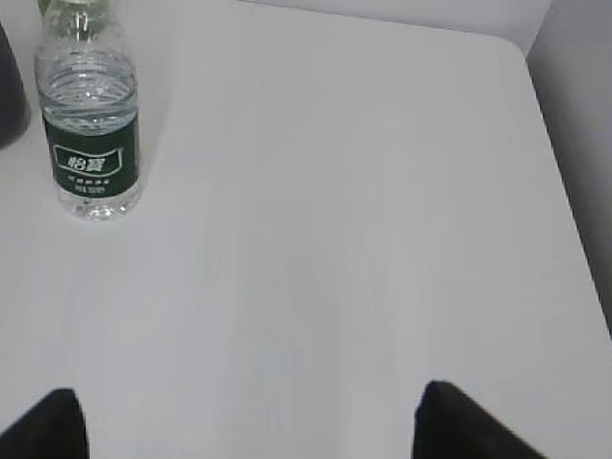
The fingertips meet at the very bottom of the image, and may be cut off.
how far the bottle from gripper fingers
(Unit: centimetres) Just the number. 29.0
